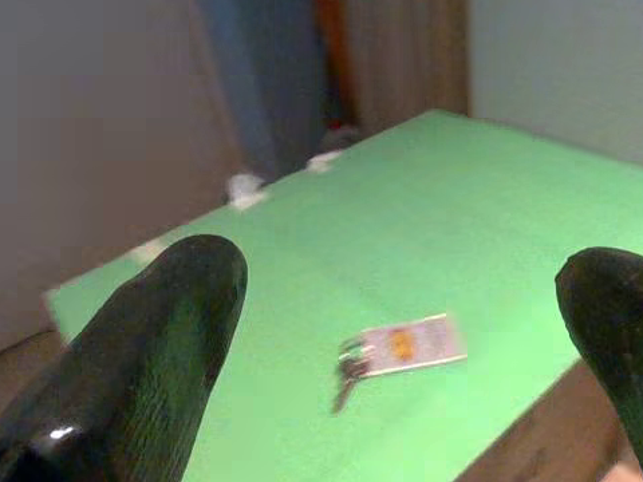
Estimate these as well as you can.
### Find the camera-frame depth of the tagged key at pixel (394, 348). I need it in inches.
18.5 inches

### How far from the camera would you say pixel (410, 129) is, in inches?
32.3 inches

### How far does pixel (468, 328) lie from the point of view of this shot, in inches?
18.7 inches

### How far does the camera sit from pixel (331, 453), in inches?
15.9 inches

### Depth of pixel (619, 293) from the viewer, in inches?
3.2 inches

